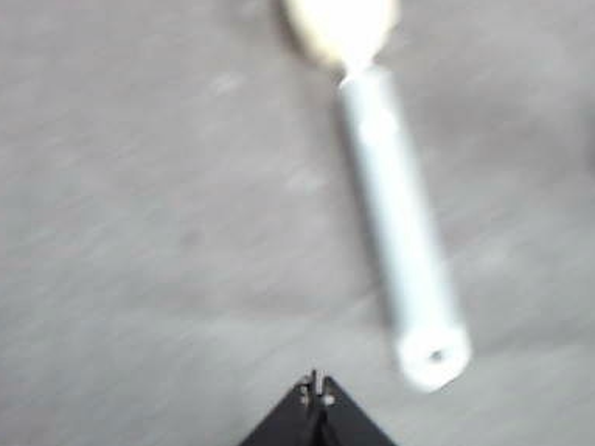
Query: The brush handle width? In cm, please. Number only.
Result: 2.6
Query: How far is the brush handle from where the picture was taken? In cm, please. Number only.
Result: 24.8
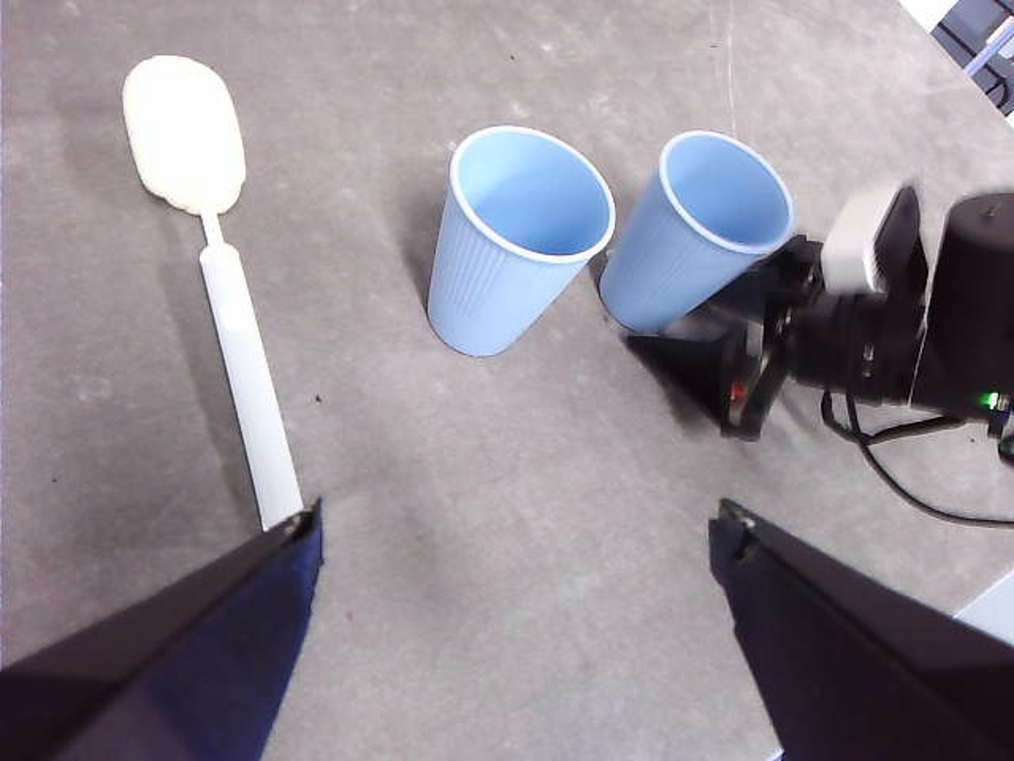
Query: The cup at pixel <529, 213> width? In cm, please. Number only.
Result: 7.6
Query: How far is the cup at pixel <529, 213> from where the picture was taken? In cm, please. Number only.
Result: 40.1
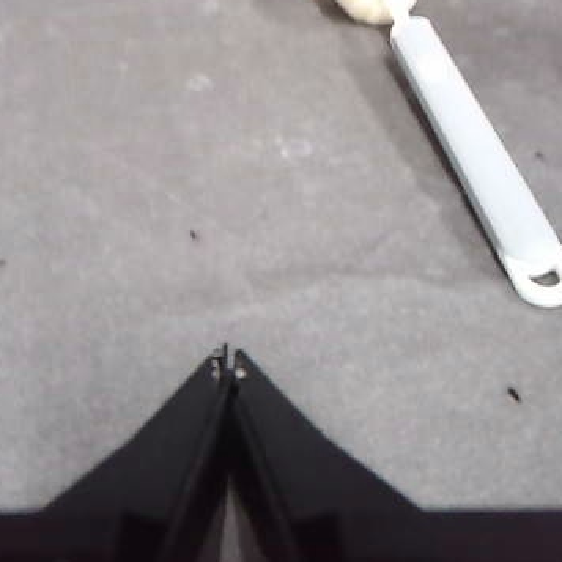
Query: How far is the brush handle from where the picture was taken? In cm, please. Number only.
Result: 24.3
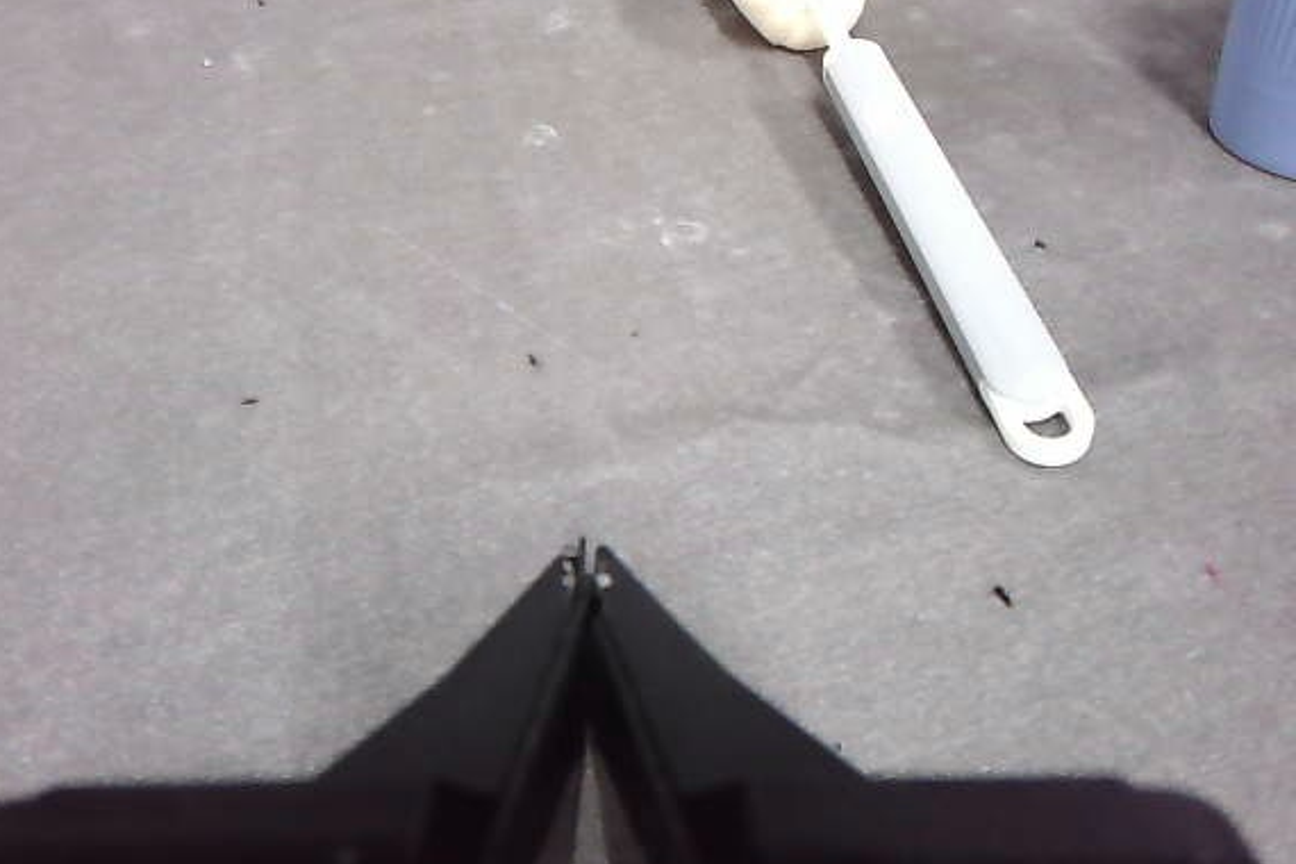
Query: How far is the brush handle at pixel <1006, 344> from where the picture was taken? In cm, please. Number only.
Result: 24.4
